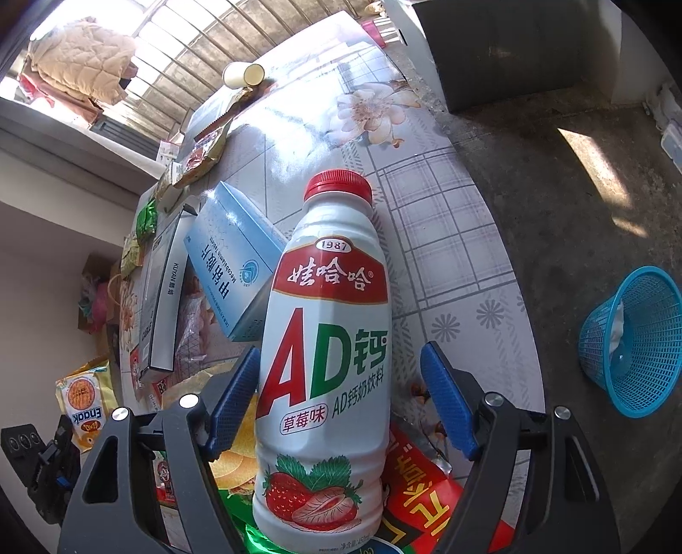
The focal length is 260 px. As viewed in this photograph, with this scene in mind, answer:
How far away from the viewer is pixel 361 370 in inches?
3.65

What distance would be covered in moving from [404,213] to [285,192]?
4.21 inches

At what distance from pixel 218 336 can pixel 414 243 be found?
0.18 meters

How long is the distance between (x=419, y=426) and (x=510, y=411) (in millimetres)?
67

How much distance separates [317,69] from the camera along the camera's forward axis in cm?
25.2

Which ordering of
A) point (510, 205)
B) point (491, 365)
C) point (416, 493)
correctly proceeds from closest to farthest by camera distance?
point (416, 493) → point (491, 365) → point (510, 205)

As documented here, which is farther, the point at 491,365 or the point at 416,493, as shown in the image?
the point at 491,365

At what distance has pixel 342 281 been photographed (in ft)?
0.33

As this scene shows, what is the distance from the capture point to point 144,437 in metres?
0.05

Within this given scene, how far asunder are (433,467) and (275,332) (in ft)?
0.32

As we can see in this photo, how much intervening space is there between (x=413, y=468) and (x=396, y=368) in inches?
2.16

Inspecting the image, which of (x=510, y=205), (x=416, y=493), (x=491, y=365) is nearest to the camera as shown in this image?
(x=416, y=493)

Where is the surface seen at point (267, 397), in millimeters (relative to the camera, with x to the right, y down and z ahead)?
(-28, 46, 90)

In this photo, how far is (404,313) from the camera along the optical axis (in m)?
0.14

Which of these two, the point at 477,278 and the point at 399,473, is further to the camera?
the point at 477,278

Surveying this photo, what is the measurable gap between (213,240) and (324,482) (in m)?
0.18

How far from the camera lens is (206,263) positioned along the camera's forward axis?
18.9 centimetres

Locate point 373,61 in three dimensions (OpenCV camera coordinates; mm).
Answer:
(34, -228, 206)

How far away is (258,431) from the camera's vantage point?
0.286 feet

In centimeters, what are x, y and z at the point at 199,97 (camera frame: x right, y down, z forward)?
(-110.6, -141.2, 146.9)

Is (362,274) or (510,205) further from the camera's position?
(510,205)

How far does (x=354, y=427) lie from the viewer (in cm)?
8.4

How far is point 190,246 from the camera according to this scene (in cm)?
21.1
